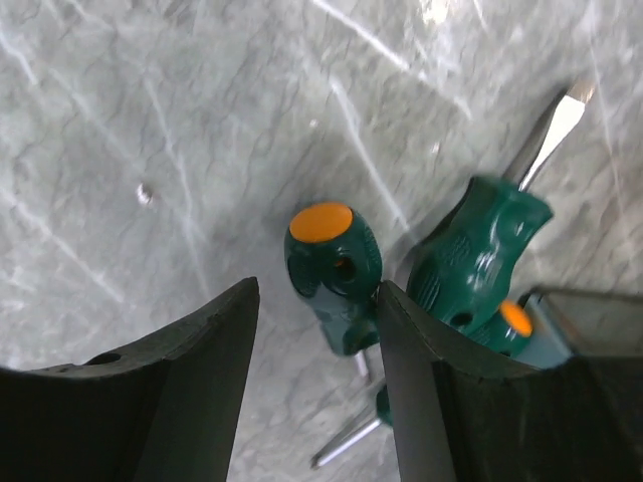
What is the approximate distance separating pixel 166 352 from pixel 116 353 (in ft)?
0.034

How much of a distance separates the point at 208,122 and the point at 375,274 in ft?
0.257

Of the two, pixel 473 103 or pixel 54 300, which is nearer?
pixel 473 103

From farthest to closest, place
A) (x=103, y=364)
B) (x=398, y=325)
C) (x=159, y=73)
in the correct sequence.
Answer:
(x=159, y=73) > (x=398, y=325) > (x=103, y=364)

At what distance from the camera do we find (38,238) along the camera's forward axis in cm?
16.0

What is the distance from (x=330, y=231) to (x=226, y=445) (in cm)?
7.0

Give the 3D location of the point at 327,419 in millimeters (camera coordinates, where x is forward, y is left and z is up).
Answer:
(219, 1, -101)

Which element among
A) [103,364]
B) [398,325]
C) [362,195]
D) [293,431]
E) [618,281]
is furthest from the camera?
[293,431]

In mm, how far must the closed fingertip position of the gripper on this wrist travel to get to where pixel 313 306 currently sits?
9

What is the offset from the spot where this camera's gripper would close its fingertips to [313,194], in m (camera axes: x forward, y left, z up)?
(0.001, 0.001, 0.035)

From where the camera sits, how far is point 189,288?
0.173 meters

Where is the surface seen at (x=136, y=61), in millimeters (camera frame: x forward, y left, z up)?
(126, 62, 57)

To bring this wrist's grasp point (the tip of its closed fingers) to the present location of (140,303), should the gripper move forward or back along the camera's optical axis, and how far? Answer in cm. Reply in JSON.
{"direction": "forward", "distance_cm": 2.8}

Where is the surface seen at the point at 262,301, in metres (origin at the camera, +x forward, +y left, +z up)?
(0.176, 0.030, -0.028)

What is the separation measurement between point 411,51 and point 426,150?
1.32 inches

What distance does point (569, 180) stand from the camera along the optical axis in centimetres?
14.7

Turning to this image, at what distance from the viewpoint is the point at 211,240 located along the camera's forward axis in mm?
160

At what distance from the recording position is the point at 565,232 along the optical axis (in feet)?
0.520

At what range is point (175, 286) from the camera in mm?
172

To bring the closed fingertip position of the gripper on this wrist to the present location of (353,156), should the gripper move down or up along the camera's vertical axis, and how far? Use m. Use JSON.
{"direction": "up", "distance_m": 0.048}

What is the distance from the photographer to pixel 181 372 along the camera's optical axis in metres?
0.076

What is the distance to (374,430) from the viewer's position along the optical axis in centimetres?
22.5

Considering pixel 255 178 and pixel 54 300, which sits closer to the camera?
pixel 255 178

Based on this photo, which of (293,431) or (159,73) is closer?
(159,73)

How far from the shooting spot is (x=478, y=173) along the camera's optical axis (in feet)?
0.478

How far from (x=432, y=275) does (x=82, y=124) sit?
0.134 metres

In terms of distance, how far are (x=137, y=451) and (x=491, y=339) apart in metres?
0.133
